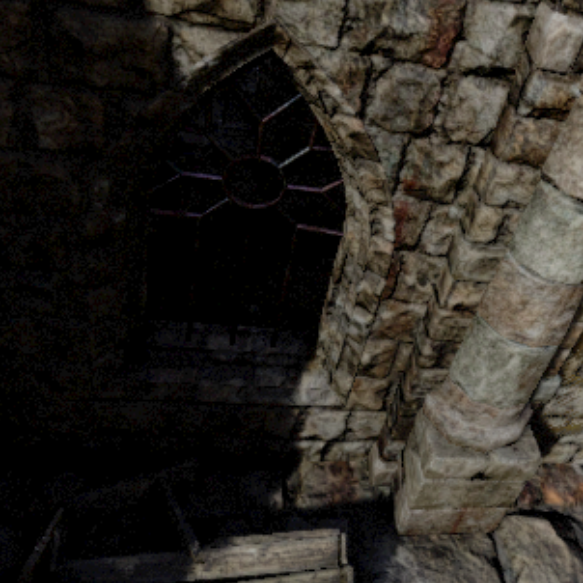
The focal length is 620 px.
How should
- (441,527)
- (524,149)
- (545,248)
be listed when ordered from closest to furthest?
(524,149), (545,248), (441,527)

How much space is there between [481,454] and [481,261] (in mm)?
1788

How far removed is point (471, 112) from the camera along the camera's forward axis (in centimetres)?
370

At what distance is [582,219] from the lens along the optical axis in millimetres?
3631

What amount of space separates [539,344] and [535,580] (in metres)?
2.64

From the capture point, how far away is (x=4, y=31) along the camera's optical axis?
3.41 metres

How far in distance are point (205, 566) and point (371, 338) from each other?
2141mm

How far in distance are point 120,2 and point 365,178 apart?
5.91 ft

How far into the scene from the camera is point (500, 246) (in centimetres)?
417

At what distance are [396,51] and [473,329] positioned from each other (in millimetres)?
2228

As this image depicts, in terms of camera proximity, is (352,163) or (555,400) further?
(555,400)

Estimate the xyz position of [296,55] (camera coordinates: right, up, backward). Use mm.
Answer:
(39, 1378, -3491)

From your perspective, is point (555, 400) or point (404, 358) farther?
point (555, 400)

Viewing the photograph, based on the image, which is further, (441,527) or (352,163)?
(441,527)

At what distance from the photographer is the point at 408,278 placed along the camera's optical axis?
4687 mm

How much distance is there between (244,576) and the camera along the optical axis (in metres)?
5.52

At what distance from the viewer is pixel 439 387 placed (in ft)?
17.2

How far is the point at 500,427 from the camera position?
16.7 feet

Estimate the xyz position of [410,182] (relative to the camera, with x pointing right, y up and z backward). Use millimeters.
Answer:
(820, 748, -4072)

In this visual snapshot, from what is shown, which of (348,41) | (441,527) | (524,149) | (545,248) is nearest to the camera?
(348,41)

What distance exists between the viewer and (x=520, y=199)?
390 centimetres

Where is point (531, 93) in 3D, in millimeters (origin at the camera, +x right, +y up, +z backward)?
(1420, 1168, -3363)

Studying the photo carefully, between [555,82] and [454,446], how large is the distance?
121 inches
